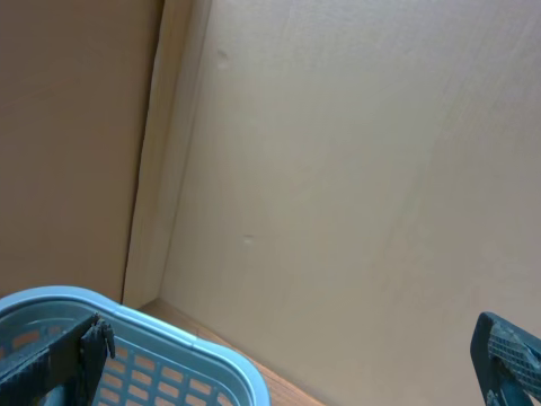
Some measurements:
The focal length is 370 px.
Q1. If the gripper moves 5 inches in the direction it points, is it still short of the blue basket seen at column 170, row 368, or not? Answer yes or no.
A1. yes

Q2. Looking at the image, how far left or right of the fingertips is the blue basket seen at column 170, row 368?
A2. left by 5.2 inches

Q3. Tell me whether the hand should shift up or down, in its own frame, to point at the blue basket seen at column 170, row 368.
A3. down

